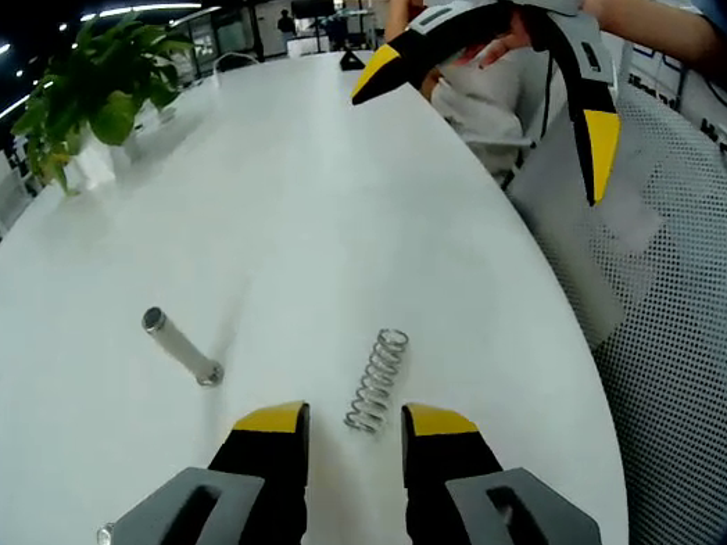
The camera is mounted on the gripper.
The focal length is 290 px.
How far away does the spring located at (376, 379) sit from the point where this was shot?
0.135 m, roughly.
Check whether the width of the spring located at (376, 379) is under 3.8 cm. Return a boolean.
true
